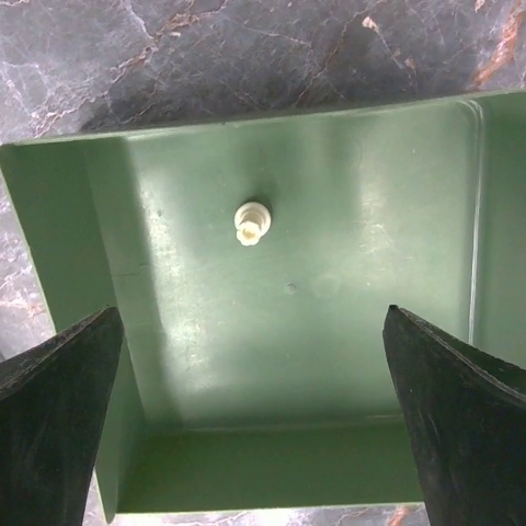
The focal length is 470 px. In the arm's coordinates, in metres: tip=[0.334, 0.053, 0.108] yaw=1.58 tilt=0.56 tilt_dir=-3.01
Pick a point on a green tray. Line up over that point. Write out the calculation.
Green tray: pixel (403, 186)
Going straight down, the gripper lands at: (267, 238)
Offset right in the image ≈ 0.065 m
Offset up in the image ≈ 0.026 m
Image right, in the arm's axes = (cos(yaw), sin(yaw)) = (cos(1.58), sin(1.58)) = (-0.009, 1.000)
Image up, in the arm's axes = (-sin(yaw), cos(yaw)) = (-1.000, -0.009)
Move = offset right * image right + offset up * image up = 0.065 * (-0.009, 1.000) + 0.026 * (-1.000, -0.009) = (-0.027, 0.065) m
New position = tip + move = (0.334, 0.053) + (-0.027, 0.065) = (0.307, 0.118) m
Length of the move = sqrt((-0.027)^2 + 0.065^2) = 0.070 m
Lined up to begin with (within 0.02 m)? 0.070 >= 0.02, so no
